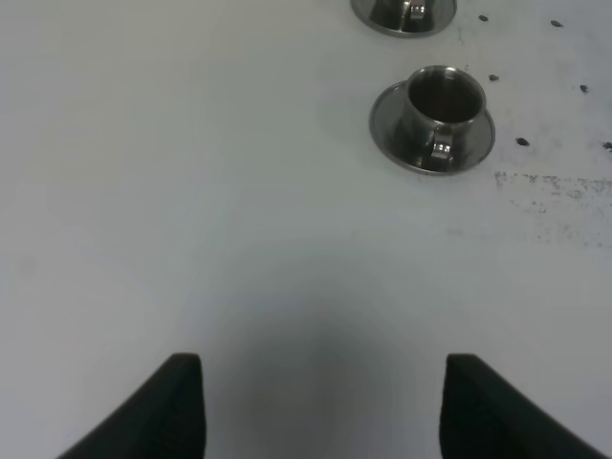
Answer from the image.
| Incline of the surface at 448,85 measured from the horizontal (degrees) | 48 |
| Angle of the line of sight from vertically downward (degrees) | 35 |
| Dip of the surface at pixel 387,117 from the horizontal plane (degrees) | 46 |
